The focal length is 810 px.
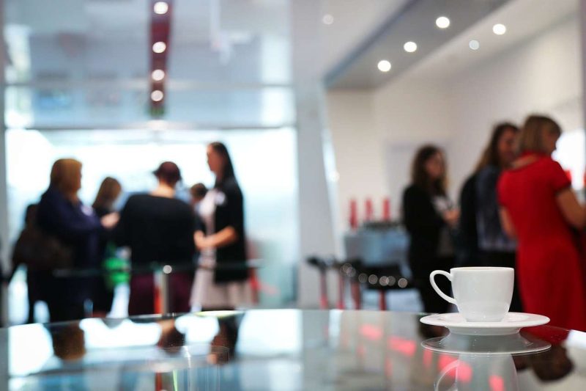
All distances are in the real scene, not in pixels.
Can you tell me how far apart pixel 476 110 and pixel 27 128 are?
5724 mm

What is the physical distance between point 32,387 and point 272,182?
8663mm

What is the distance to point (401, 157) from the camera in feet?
38.7

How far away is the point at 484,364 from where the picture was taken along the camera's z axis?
93cm

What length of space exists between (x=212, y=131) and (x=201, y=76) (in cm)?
154

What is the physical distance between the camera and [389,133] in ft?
37.8

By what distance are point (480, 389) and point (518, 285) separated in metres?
3.37

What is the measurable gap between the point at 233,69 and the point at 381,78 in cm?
164

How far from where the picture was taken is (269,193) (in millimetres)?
9578

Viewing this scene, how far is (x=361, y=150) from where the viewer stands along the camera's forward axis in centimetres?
916

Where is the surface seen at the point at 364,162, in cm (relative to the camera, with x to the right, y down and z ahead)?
(81, -38, 921)

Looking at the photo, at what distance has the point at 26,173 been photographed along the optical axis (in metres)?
9.32

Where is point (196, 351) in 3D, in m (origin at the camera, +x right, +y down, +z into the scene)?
(-0.14, 0.22, 1.16)

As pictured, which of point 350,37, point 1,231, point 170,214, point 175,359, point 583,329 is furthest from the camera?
point 1,231

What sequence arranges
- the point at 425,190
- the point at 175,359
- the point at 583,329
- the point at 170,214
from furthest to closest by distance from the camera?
the point at 425,190 > the point at 170,214 > the point at 583,329 > the point at 175,359

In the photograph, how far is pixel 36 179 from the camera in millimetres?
9391

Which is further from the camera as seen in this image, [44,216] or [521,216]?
[44,216]

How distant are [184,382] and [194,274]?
3.61m

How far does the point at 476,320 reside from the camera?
1143mm

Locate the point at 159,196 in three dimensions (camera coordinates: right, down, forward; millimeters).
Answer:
(-701, 4, 4234)

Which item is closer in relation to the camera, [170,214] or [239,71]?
[170,214]

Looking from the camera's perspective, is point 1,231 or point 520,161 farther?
point 1,231

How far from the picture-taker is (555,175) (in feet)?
10.4
